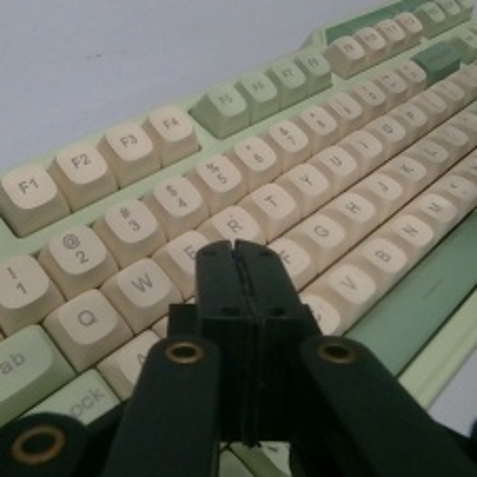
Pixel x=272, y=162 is 34 millimeters above the table.
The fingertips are 50 millimeters off the table.
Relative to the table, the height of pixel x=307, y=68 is 38 millimeters.
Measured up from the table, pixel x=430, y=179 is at 26 millimeters.
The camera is 143 millimeters above the table.
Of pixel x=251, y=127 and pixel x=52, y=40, pixel x=52, y=40 is lower.
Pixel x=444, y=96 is 30 millimeters above the table.
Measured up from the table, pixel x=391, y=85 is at 34 millimeters.
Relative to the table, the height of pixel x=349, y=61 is 35 millimeters.
